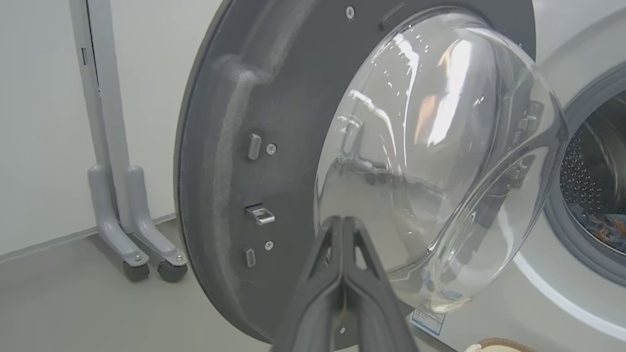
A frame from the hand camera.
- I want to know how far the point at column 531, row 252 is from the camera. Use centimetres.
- 53.3 cm
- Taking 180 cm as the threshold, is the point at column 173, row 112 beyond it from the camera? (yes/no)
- no
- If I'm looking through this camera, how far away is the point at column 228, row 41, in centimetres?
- 19.8 cm
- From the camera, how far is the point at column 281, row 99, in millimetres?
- 213 mm
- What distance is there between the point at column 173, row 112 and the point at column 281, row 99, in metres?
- 0.807 m
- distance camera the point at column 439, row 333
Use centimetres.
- 67.5 cm
